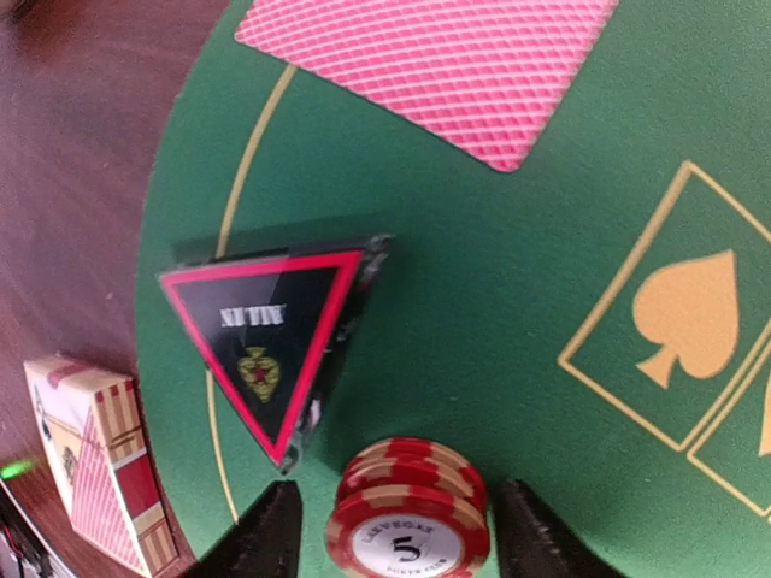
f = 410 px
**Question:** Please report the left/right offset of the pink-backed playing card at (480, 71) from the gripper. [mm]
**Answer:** right 18

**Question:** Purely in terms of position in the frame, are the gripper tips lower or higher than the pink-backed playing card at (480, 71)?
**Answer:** lower

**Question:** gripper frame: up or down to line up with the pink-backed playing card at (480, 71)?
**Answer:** up

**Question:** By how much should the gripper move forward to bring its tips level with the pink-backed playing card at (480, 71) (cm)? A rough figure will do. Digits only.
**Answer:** 3

